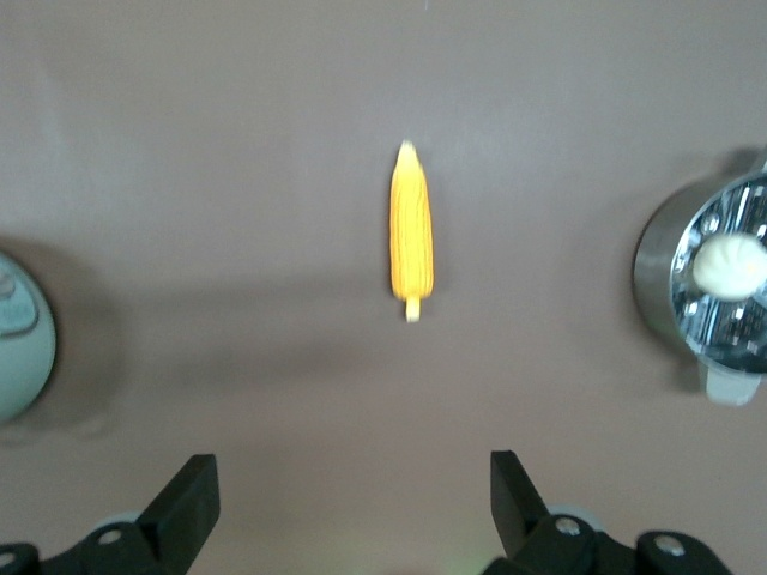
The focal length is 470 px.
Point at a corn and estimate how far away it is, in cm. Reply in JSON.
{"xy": [411, 248], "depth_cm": 53.1}
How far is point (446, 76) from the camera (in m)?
0.540
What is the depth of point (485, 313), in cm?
58.4
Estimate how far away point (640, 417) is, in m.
0.606
